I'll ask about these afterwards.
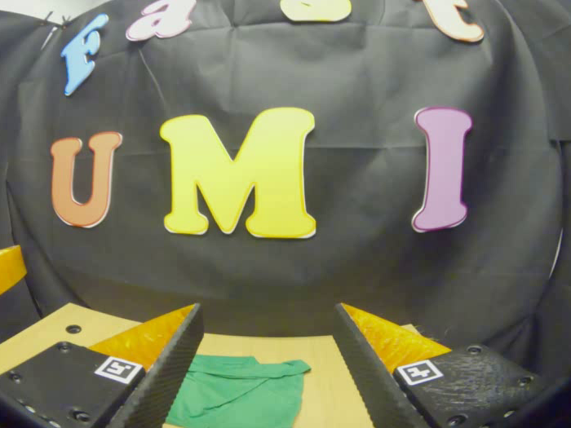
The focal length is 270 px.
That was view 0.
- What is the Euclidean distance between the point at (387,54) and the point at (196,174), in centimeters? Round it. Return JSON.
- {"value_cm": 57}
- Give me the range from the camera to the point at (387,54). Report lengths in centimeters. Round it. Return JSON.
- {"value_cm": 49}
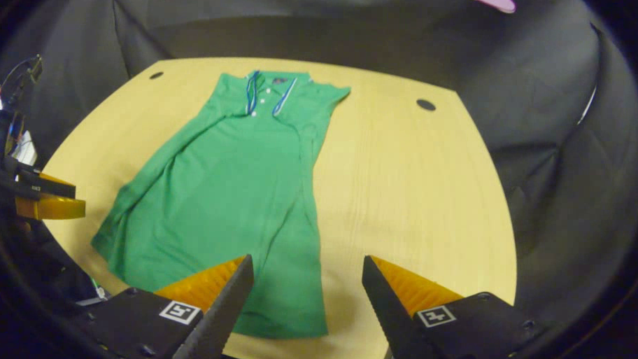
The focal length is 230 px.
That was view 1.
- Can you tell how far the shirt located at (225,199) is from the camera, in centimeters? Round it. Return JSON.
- {"value_cm": 29}
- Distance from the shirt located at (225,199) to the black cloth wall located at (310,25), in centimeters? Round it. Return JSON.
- {"value_cm": 54}
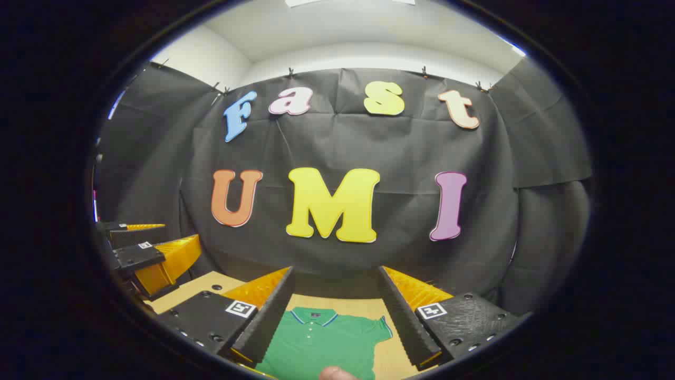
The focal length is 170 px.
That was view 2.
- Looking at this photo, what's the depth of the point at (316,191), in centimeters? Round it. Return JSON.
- {"value_cm": 64}
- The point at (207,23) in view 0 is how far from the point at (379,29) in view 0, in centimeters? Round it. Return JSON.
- {"value_cm": 47}
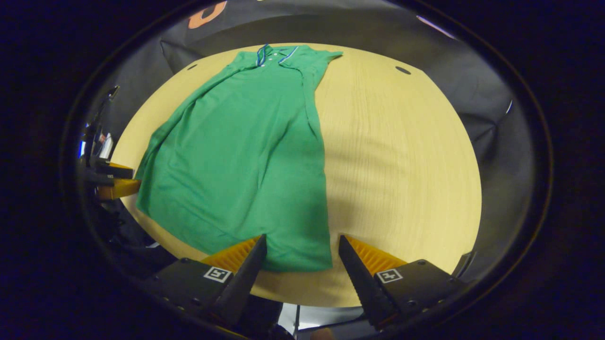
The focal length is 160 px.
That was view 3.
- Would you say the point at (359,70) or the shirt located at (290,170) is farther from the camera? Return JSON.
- {"value": "point at (359,70)"}
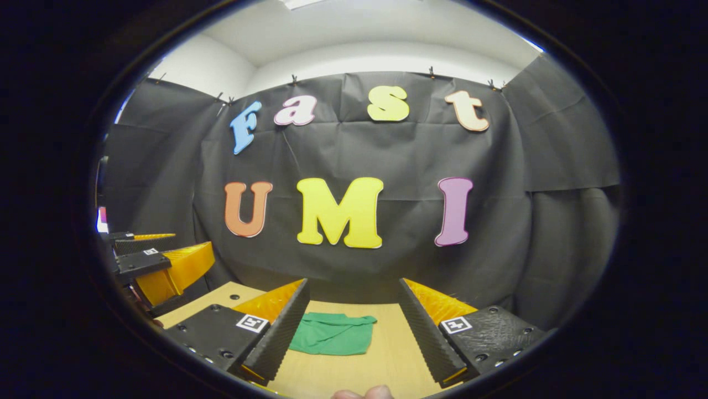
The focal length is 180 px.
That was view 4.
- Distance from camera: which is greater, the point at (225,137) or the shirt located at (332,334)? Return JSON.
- {"value": "point at (225,137)"}
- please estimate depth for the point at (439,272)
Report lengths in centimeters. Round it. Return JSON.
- {"value_cm": 67}
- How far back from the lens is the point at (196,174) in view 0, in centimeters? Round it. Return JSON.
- {"value_cm": 54}
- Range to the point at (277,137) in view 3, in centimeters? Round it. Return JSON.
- {"value_cm": 18}
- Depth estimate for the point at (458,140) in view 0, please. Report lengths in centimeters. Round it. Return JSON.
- {"value_cm": 46}
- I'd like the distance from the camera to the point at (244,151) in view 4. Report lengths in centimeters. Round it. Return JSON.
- {"value_cm": 77}
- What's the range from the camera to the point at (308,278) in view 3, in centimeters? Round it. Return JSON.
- {"value_cm": 12}
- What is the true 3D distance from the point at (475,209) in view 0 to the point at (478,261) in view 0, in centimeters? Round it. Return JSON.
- {"value_cm": 16}
